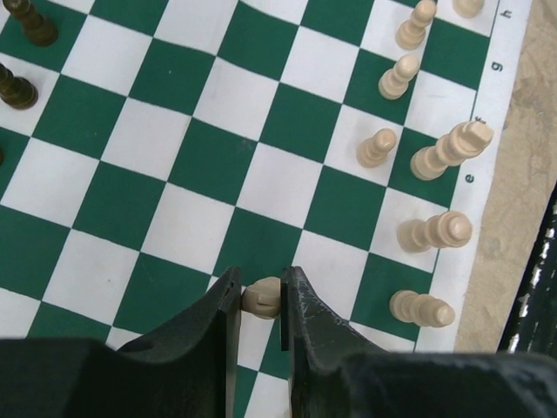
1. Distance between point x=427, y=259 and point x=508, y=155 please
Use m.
Roughly 0.081 m.
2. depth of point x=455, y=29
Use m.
Roughly 0.221 m.
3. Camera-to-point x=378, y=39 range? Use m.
Roughly 0.216 m.
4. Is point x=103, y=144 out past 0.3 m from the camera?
No.
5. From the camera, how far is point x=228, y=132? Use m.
Roughly 0.200 m.
